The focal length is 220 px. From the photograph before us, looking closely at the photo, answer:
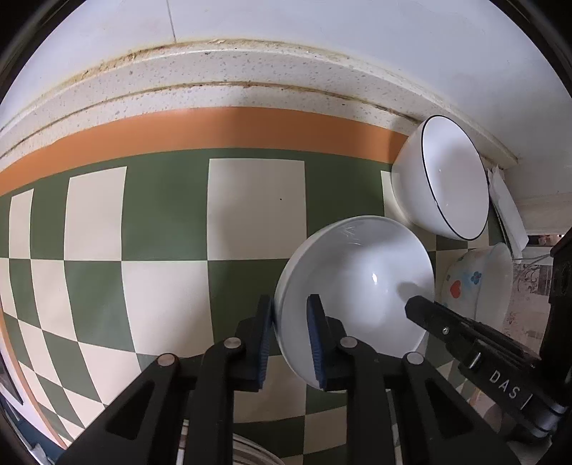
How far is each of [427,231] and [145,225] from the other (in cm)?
26.9

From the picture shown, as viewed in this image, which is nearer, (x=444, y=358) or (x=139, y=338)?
(x=139, y=338)

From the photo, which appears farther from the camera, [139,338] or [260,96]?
[260,96]

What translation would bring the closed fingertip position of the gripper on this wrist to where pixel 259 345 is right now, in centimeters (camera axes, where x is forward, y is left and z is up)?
(-5.4, 1.1, -0.4)

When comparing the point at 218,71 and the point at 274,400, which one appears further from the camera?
the point at 274,400

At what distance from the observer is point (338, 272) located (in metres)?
0.161

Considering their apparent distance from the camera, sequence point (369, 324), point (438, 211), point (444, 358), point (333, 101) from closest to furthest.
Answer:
1. point (438, 211)
2. point (369, 324)
3. point (333, 101)
4. point (444, 358)

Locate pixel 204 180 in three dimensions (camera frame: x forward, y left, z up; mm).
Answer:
(157, 66, 48)

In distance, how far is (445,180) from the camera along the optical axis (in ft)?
0.626

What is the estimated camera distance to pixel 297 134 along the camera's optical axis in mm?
173

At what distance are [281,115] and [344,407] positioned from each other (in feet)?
0.982

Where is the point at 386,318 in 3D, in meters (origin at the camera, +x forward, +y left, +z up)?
(0.152, -0.077, -0.059)

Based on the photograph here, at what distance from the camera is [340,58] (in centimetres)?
13.9

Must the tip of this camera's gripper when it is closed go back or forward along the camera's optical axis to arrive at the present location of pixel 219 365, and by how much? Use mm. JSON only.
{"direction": "back", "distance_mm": 69}

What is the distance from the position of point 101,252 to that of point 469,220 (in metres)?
0.336

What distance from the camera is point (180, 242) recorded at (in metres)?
0.153

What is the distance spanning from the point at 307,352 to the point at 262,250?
0.082m

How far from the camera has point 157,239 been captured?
0.487 ft

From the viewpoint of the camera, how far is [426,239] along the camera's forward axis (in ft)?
0.669

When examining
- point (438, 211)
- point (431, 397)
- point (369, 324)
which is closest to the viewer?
point (431, 397)

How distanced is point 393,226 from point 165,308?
0.180m

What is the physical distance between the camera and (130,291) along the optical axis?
14.2 cm

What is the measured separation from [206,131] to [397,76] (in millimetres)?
191

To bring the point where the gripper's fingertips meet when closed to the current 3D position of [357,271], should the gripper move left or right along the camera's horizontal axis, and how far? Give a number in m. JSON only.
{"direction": "right", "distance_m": 0.053}

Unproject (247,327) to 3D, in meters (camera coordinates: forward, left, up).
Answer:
(0.090, 0.018, -0.037)

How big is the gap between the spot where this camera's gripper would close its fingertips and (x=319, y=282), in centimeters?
3.3

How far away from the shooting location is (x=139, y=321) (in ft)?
0.469
